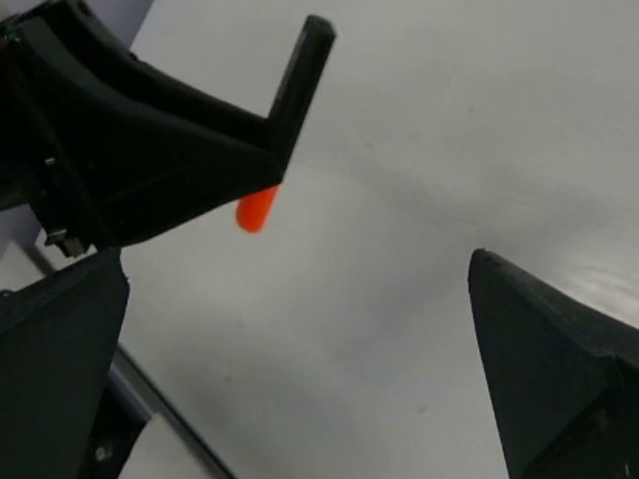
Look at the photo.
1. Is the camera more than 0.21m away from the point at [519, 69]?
Yes.
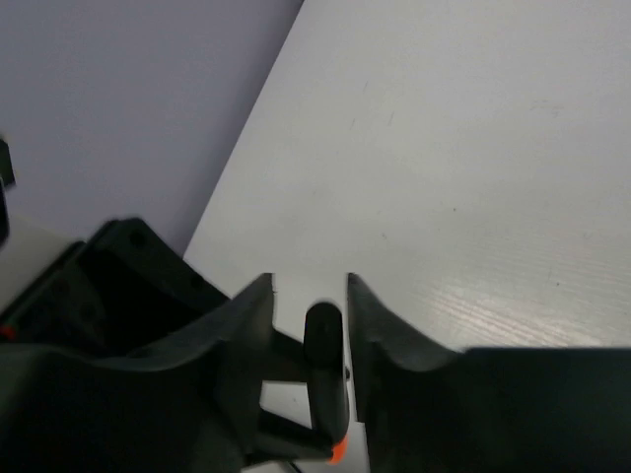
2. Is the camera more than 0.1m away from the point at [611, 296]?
Yes.
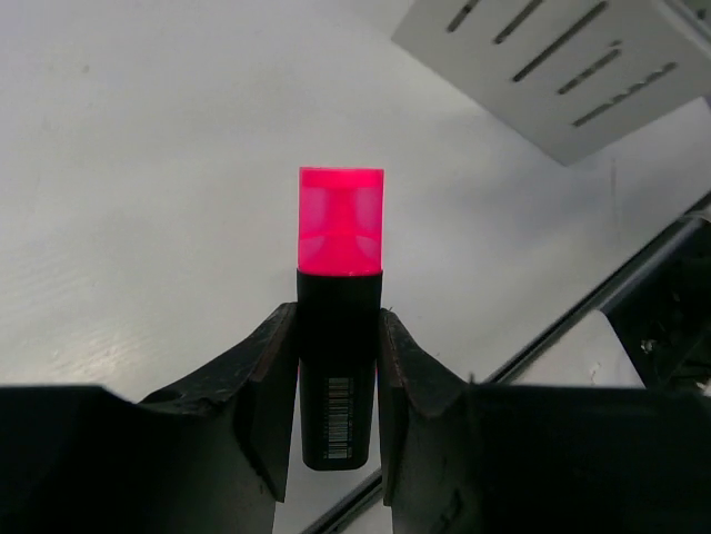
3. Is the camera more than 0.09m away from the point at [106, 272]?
Yes.
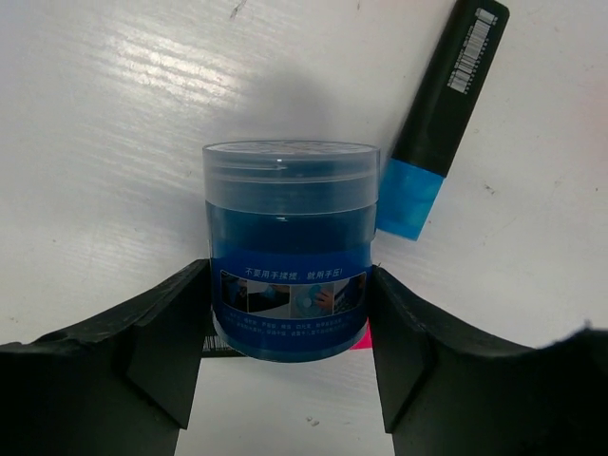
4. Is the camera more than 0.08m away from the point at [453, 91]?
Yes.
